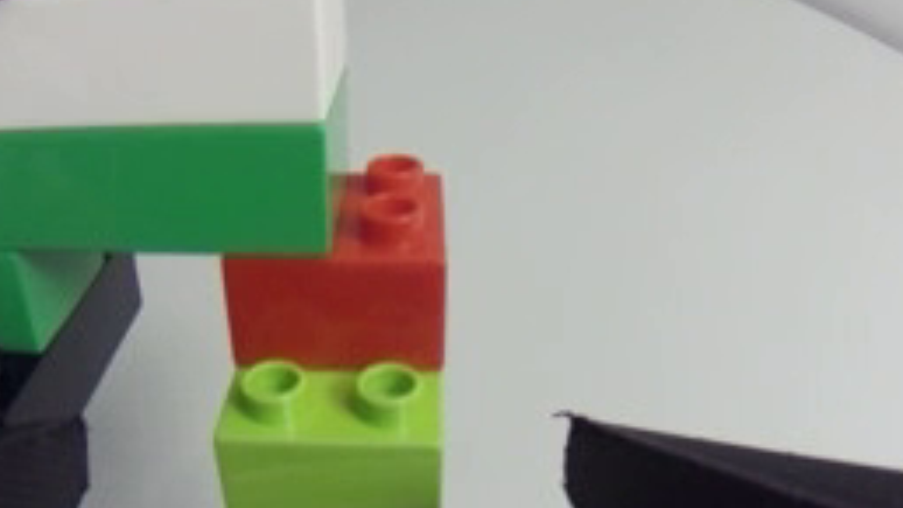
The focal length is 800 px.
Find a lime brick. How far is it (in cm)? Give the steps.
Location: (334, 432)
Edge pixels: (214, 444), (438, 451)
Span in the image = √((438 - 214)² + (451 - 444)²) = 224 px
Actual span ≈ 3.1 cm
Depth = focal length × actual span / span in the image = 800 × 3.1 / 224 = 11.1 cm
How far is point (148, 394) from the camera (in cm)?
30.8
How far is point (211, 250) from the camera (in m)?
0.111
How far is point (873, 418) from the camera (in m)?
0.295
